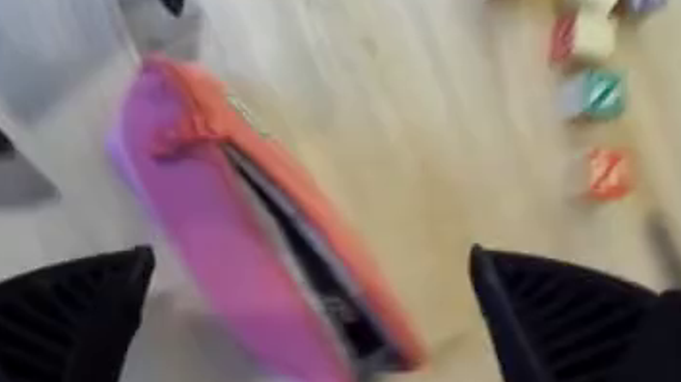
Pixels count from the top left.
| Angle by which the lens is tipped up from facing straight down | 18 deg |
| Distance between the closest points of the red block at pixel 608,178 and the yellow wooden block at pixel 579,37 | 6 centimetres |
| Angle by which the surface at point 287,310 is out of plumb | 38 deg |
